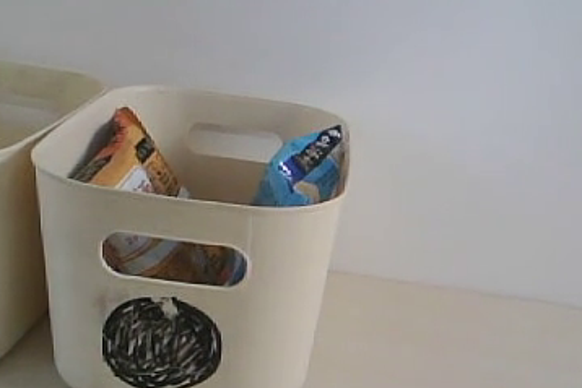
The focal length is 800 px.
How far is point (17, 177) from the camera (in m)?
0.461
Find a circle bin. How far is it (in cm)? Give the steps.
Pixel: (239, 362)
Opposite edges: (43, 232), (326, 268)
Size in pixels = sqrt((326 - 43)^2 + (268 - 232)^2) = 285 px
Actual size ≈ 15.7 cm
Depth = focal length * actual size / size in pixels = 800 * 15.7 / 285 = 44.1 cm
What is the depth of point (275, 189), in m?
0.477
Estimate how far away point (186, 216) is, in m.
0.413
